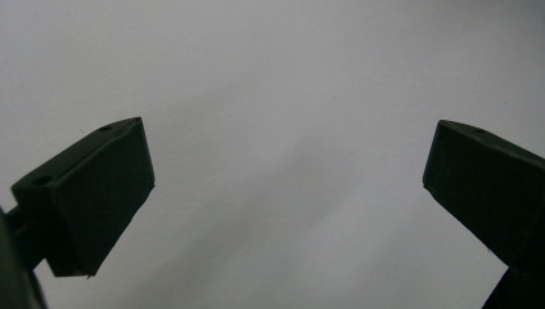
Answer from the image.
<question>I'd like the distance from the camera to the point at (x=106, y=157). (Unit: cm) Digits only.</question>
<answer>6.8</answer>
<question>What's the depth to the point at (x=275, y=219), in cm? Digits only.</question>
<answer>15.7</answer>
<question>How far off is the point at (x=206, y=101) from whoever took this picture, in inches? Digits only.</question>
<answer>7.4</answer>
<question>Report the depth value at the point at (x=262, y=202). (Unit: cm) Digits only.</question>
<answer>16.0</answer>
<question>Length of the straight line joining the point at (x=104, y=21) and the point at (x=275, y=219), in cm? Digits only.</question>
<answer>19.8</answer>
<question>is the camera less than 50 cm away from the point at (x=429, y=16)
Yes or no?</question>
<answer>yes</answer>
